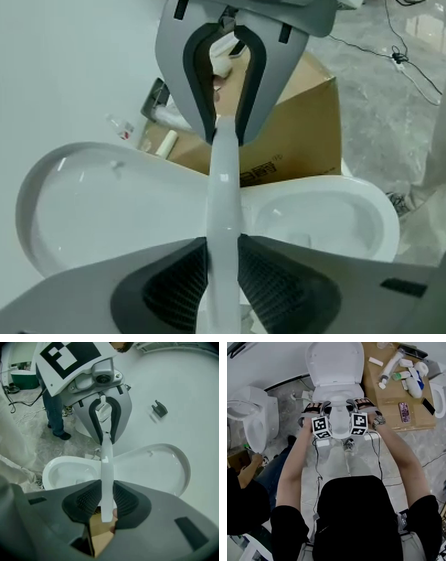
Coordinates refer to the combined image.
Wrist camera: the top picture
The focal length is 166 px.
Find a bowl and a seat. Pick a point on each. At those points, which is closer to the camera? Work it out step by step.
Bowl: pixel (328, 218), depth ≈ 50.4 cm
Seat: pixel (223, 195), depth ≈ 12.0 cm
Depths: 12.0 < 50.4
Closer: seat
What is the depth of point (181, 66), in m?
0.10
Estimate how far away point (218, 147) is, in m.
0.14
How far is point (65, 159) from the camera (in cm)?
29.0
